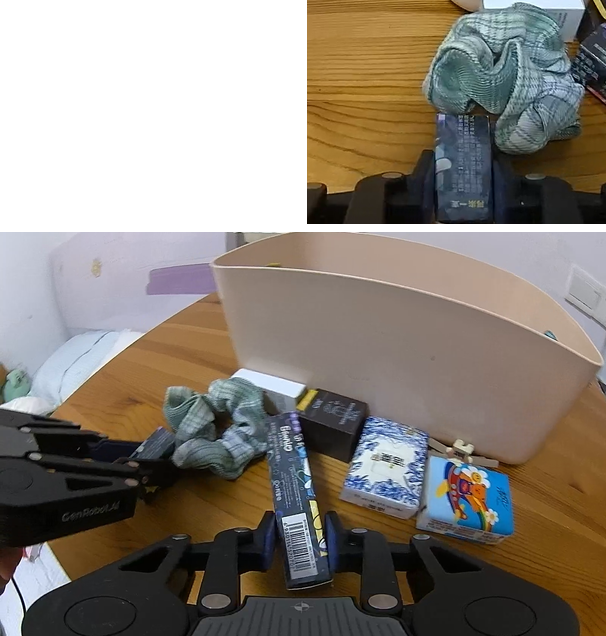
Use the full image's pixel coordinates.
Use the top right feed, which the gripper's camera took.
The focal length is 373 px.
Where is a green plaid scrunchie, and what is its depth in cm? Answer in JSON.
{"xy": [505, 74], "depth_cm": 16.6}
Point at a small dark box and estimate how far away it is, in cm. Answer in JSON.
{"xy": [464, 173], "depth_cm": 12.6}
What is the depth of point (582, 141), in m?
0.184
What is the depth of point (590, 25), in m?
0.215
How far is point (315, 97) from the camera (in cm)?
19.8
